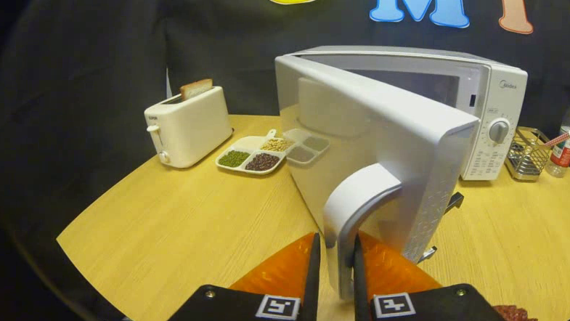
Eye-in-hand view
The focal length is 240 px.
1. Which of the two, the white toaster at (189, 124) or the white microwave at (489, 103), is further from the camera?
the white toaster
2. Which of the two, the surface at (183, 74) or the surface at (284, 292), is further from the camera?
the surface at (183, 74)
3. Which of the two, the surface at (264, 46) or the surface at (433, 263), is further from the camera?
the surface at (264, 46)
